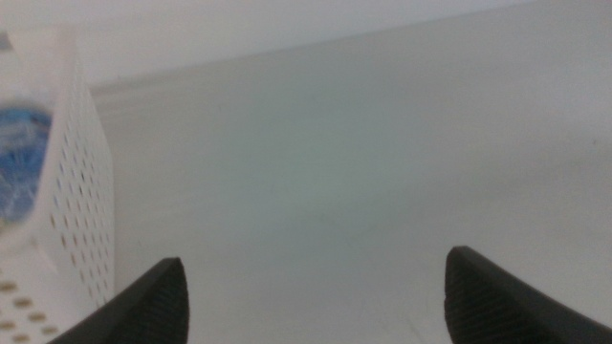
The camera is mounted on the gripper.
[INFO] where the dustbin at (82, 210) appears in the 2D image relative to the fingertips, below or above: Above.
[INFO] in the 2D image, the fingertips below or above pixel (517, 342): Above.
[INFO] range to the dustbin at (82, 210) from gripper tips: 0.224 meters.
